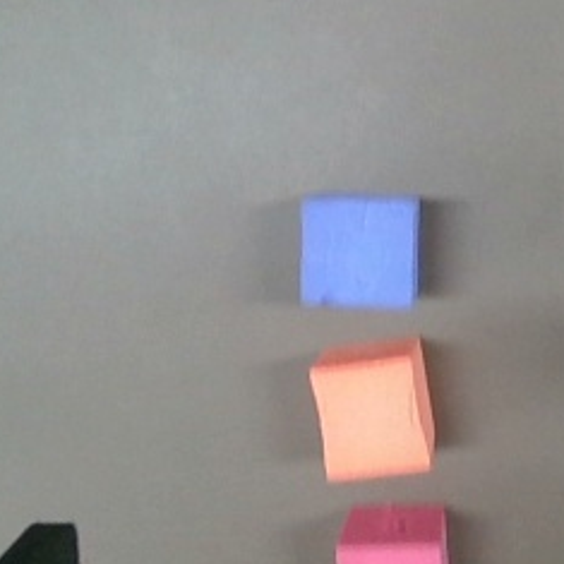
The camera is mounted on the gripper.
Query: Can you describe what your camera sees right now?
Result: I see a plain grey surface with a few brightly coloured blocks arranged roughly in a line, one blue, one orange and one pink. The pink one is cut off by the bottom edge of the view. A dark piece, probably part of my gripper, shows in the bottom left corner.
Query: From where this photo was taken, how far away is the purple-blue cube at pixel x=358, y=253?
Result: Approx. 510 mm.
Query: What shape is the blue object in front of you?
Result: It is a cube-like block with a roughly square face.
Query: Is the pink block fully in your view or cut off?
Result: Cut off
Query: What width must the gripper clear to close on the purple-blue cube at pixel x=358, y=253?
Result: Approx. 64 mm.
